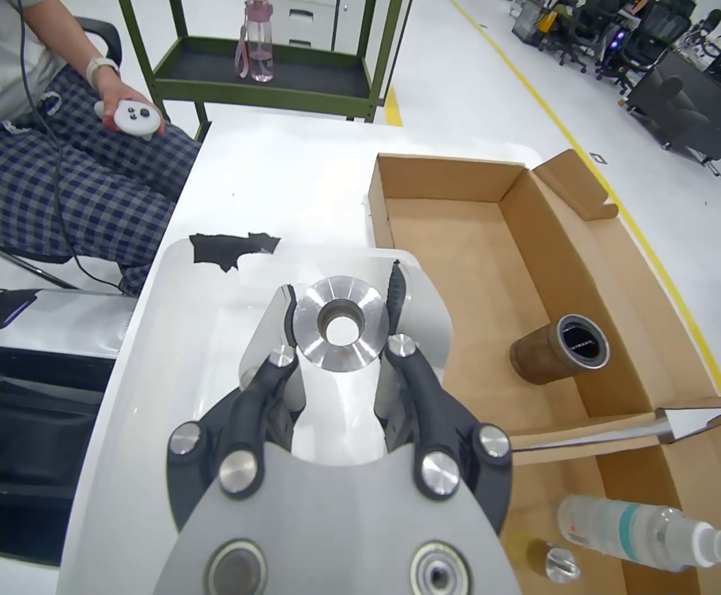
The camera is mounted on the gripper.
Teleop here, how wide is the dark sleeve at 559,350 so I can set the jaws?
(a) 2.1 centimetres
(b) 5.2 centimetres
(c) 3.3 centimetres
b
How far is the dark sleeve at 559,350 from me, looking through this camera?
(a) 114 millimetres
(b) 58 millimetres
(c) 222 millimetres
c
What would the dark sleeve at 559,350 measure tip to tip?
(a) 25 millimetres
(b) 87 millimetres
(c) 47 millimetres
b
